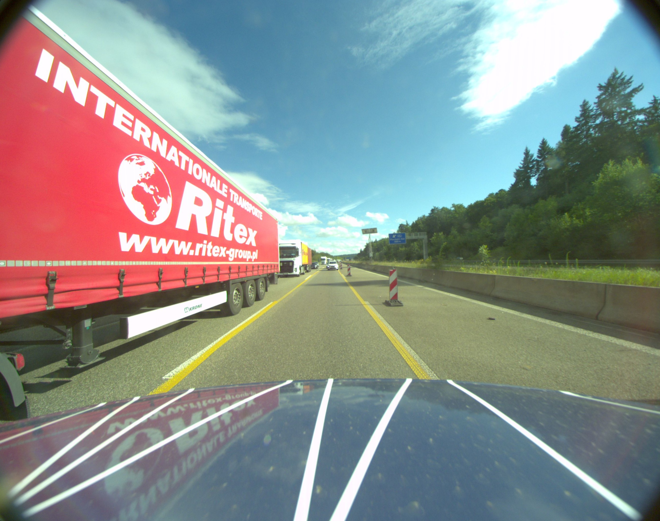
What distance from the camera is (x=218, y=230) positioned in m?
5.67

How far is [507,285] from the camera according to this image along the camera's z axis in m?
8.15

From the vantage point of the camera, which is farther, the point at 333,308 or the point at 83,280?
the point at 333,308

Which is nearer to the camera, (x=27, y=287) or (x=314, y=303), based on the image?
(x=27, y=287)

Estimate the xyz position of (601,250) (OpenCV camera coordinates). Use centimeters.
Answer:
(2749, -132, 2358)

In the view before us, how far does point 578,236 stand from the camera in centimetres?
2540

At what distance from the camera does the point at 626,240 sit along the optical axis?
22.6 metres

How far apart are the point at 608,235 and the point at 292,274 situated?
31.9 m

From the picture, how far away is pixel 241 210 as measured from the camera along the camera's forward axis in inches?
288

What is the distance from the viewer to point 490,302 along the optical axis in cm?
825

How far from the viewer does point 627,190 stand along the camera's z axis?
71.4ft

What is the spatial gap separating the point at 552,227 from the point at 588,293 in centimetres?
2994

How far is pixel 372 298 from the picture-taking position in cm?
1001

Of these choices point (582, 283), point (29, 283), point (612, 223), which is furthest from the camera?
point (612, 223)

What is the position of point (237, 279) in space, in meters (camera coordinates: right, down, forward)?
(-2.81, 0.50, 6.95)

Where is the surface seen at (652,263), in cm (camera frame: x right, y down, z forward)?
(2432, 2, 1753)

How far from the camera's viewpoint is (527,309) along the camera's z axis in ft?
23.4

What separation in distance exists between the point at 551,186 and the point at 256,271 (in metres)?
99.7

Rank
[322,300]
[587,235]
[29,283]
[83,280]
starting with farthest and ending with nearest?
[587,235]
[322,300]
[83,280]
[29,283]

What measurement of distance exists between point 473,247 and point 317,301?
4991cm

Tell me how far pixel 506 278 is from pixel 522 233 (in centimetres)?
3679

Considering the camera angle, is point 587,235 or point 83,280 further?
point 587,235

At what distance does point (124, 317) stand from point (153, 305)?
0.65 m
